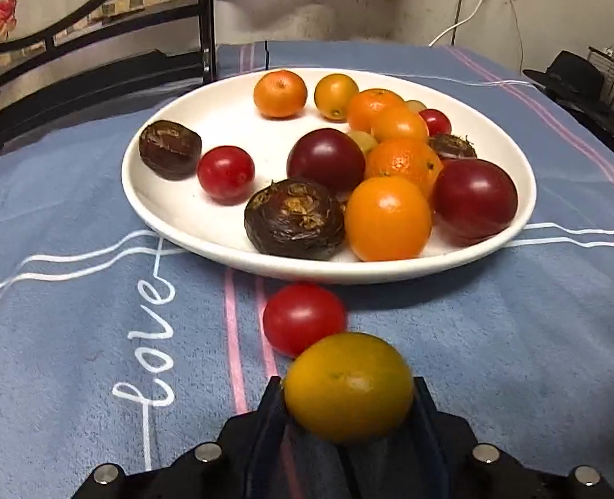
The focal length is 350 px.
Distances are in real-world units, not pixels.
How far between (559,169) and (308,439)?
30.4 cm

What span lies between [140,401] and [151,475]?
5.1cm

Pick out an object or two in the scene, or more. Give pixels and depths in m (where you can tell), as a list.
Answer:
- blue cloth [67, 359]: 0.126 m
- plate [158, 206]
- yellow-orange kumquat [349, 386]: 0.091 m

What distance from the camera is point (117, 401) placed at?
0.375ft

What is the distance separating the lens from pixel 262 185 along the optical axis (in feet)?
0.674

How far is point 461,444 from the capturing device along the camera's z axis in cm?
7.2

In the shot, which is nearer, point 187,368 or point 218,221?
point 187,368

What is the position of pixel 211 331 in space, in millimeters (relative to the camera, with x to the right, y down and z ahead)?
(-40, 33, 139)

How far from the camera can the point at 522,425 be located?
10.6 centimetres

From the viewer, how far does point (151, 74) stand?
29.6 centimetres

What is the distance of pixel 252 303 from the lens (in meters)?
0.150

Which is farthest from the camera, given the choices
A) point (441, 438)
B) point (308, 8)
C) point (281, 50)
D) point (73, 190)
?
point (308, 8)

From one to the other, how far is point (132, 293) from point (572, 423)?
209 millimetres

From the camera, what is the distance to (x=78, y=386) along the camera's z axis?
117mm

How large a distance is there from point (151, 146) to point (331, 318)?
0.150 meters

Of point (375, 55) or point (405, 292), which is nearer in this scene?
point (405, 292)

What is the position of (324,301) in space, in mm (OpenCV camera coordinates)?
(6, 18, 122)

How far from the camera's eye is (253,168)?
0.606ft
